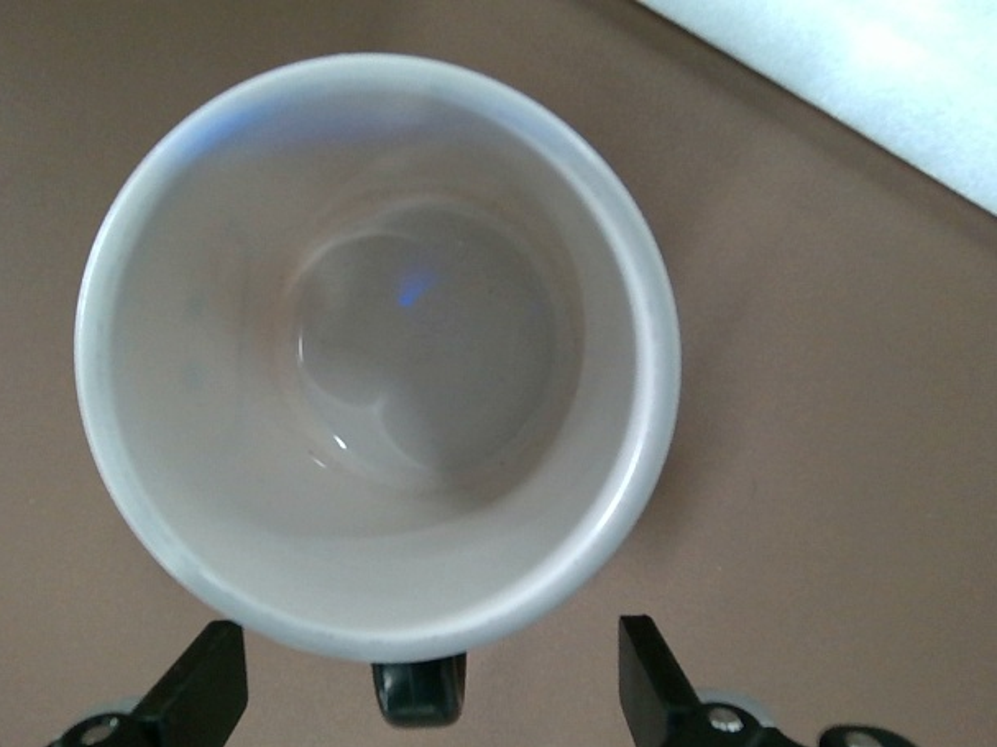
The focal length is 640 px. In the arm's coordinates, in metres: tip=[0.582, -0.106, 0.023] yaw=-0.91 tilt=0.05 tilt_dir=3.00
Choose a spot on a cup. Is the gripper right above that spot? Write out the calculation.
Cup: at (378, 340)
Going straight down, the gripper lands at: (433, 627)
Offset right in the image ≈ -0.017 m
Offset up in the image ≈ 0.073 m
Image right, in the arm's axes = (cos(yaw), sin(yaw)) = (cos(-0.91), sin(-0.91)) = (0.614, -0.790)
Image up, in the arm's axes = (-sin(yaw), cos(yaw)) = (0.790, 0.614)
Move = offset right · image right + offset up · image up = -0.017 · (0.614, -0.790) + 0.073 · (0.790, 0.614) = (0.047, 0.058) m
New position = tip + move = (0.582, -0.106) + (0.047, 0.058) = (0.629, -0.048) m
Distance to move = √(0.047² + 0.058²) = 0.075 m
Lined up (within 0.02 m)? 0.075 ≥ 0.02, so no
